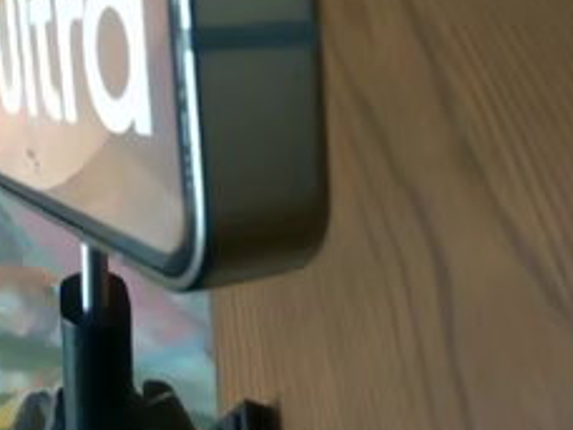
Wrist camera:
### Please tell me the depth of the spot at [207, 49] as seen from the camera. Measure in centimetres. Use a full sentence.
The camera sees the spot at [207, 49] at a depth of 4.3 cm.

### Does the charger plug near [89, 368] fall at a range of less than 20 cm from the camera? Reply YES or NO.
YES.

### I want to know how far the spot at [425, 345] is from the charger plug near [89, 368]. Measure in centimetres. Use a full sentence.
The real-world distance between the spot at [425, 345] and the charger plug near [89, 368] is approximately 38.5 cm.

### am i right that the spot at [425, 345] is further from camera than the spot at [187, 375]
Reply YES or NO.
NO.

